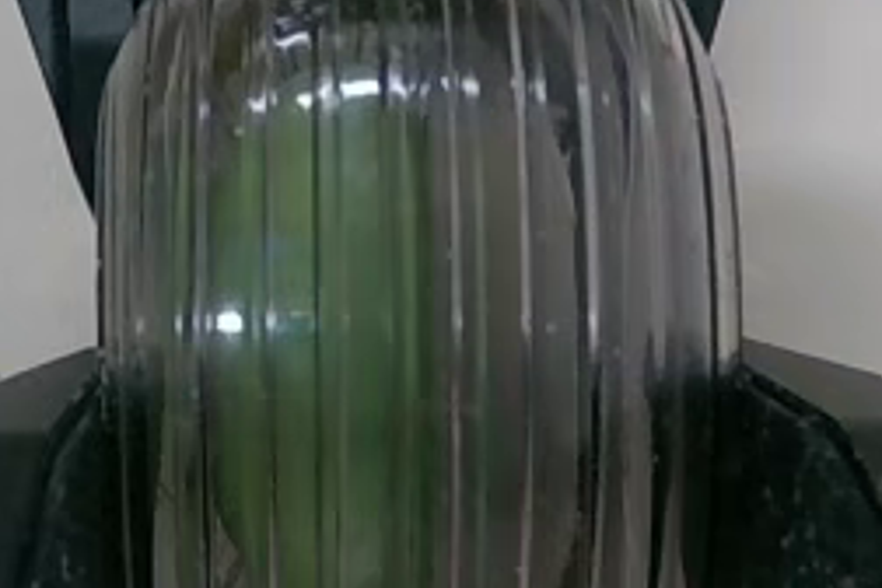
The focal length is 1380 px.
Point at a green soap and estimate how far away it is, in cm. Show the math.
Position in the image: (323, 425)
Opposite edges: (213, 377), (430, 368)
Size in pixels = sqrt((430 - 213)^2 + (377 - 368)^2) = 217 px
Real size ≈ 1.3 cm
Depth = focal length * real size / size in pixels = 1380 * 1.3 / 217 = 8.3 cm
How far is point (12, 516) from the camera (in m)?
0.071
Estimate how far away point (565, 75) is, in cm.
8.6
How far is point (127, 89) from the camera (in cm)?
9.5
